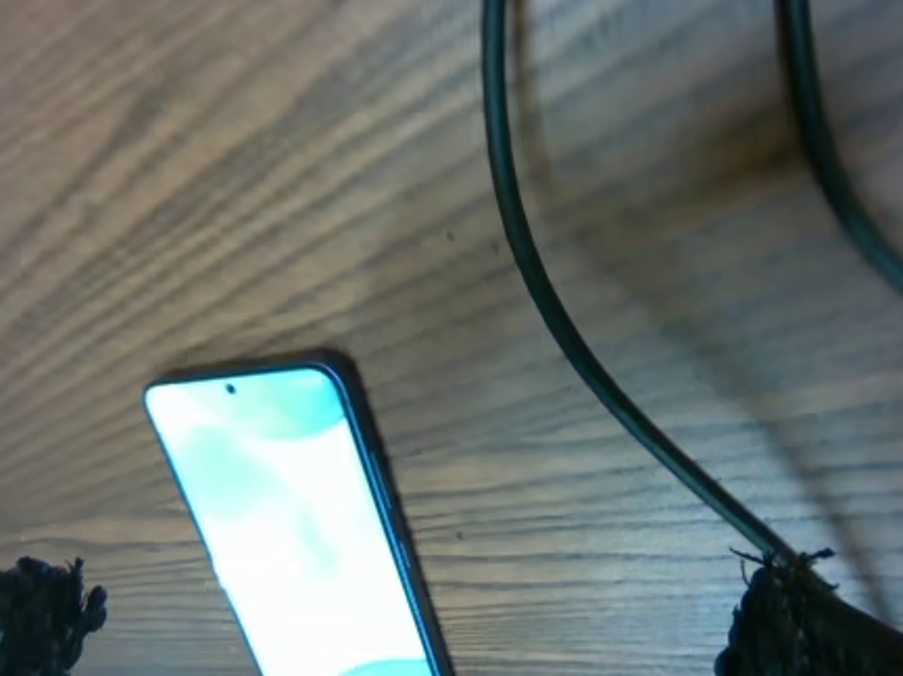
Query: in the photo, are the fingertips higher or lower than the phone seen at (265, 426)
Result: lower
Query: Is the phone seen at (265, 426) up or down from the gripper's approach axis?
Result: down
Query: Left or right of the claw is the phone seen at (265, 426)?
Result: left
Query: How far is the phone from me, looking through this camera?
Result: 19.7 cm
